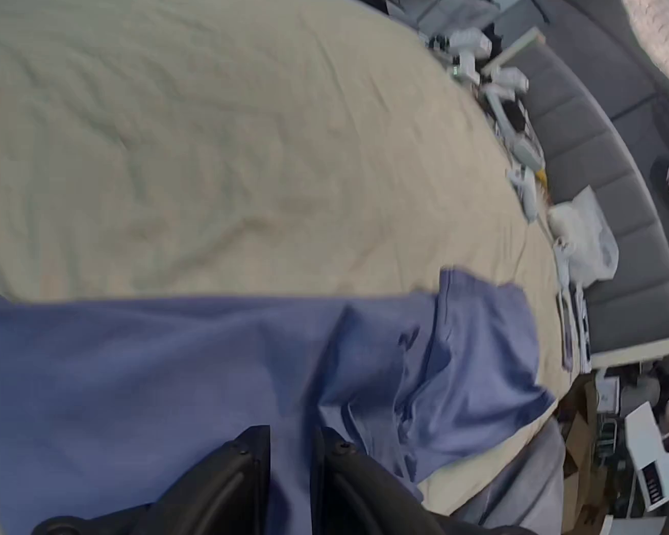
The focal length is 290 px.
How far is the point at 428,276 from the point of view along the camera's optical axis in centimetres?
26.3

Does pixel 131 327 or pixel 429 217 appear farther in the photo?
pixel 429 217

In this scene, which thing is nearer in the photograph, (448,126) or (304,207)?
(304,207)

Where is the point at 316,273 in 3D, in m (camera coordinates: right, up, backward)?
(-0.012, -0.004, -0.196)

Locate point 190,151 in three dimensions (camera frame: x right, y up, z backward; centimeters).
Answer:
(-9.8, 8.6, -17.8)

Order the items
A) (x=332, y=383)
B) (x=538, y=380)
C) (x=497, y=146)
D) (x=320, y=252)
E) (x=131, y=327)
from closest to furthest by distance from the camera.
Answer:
(x=131, y=327), (x=332, y=383), (x=320, y=252), (x=538, y=380), (x=497, y=146)

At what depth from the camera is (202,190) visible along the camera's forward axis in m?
0.173

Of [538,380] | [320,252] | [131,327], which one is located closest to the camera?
[131,327]

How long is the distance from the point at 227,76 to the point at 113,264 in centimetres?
20.9

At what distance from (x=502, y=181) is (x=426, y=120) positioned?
22.7 cm

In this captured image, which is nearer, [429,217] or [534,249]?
[429,217]

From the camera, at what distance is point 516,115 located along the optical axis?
70.2 centimetres

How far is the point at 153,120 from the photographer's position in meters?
0.171

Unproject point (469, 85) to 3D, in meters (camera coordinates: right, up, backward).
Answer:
(0.431, 0.574, -0.740)

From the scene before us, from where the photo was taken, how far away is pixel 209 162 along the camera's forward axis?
183 mm

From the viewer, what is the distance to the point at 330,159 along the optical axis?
0.249 metres

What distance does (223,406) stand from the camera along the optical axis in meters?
0.130

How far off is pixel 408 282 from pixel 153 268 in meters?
0.194

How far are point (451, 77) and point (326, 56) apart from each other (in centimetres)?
56.4

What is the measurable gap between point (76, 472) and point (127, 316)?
0.090 metres

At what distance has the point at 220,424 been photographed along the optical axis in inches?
4.91

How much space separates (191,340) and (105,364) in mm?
48

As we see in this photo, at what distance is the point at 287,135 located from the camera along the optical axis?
0.764 feet
